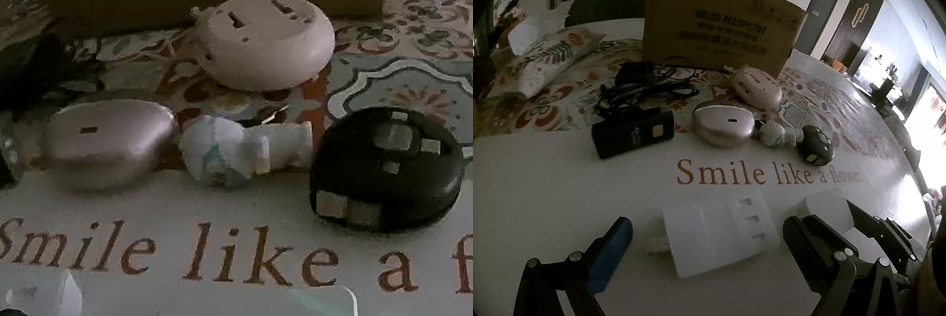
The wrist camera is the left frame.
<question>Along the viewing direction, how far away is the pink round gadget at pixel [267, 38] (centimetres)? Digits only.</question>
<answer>20.8</answer>
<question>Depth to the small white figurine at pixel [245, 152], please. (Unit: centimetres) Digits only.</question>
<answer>17.3</answer>
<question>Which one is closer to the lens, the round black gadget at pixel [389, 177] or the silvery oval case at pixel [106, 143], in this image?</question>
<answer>round black gadget</answer>
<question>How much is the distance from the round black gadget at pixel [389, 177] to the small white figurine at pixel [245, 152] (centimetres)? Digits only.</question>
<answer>5.3</answer>
